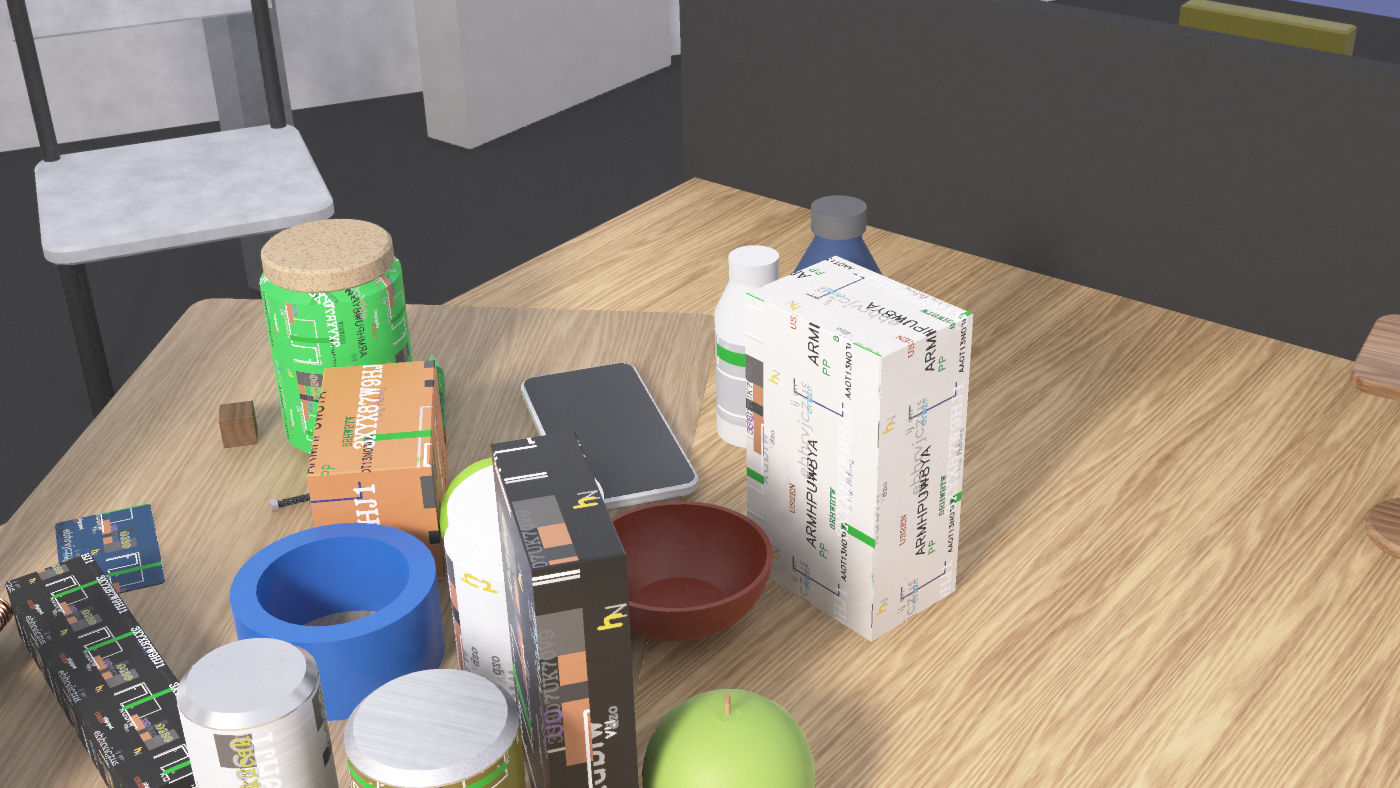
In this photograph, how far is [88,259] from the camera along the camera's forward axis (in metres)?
2.502

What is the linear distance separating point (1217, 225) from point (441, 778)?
28.86 inches

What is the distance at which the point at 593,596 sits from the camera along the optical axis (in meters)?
0.637

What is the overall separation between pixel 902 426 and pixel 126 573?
441mm

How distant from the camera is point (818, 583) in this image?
2.862 ft

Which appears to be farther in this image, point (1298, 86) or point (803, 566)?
point (1298, 86)

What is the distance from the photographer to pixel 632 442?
101.6 cm

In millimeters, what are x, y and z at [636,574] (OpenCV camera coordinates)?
(-34, 97, 895)

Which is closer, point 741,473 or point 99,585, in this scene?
point 99,585

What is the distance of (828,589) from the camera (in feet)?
2.846

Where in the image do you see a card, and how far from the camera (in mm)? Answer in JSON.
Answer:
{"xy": [116, 546], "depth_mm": 944}

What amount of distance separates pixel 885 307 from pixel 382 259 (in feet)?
1.063

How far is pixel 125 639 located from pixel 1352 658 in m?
0.611

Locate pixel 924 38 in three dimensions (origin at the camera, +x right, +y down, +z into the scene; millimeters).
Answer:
(164, -260, 1211)

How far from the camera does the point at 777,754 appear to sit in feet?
2.280

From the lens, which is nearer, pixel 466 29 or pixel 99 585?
pixel 99 585

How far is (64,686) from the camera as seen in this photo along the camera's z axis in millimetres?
789

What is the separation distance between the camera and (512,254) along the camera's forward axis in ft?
11.580

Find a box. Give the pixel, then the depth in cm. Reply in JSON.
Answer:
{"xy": [381, 451], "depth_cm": 88.4}
